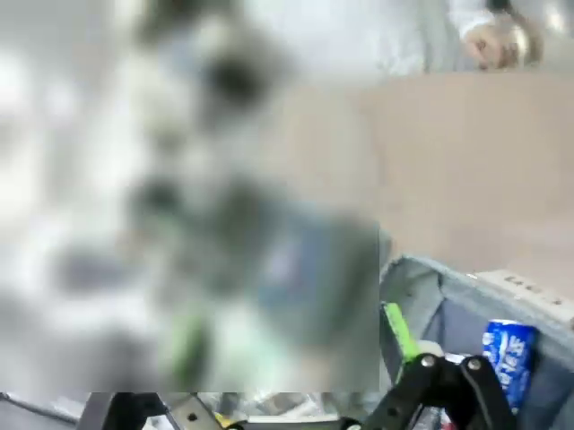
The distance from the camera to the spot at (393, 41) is 56.3 cm.
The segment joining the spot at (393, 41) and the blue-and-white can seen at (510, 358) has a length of 59.7 cm.
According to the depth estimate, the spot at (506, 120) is 34.9 cm from the camera.
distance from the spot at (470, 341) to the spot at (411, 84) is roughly 46.1 cm
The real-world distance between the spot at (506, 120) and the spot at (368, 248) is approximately 27.4 cm.
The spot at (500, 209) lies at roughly 33.0 cm from the camera.
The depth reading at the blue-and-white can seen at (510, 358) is 23.0 cm.
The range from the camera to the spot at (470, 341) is 30.2 cm.
